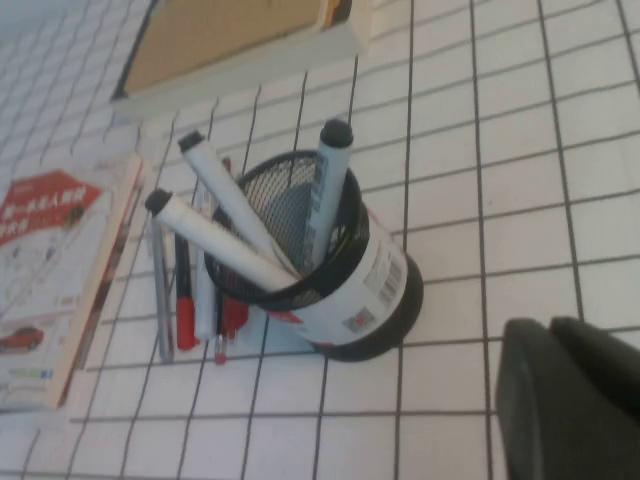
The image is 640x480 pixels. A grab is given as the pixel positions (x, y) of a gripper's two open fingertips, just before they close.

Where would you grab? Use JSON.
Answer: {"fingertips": [[187, 274], [251, 141]]}

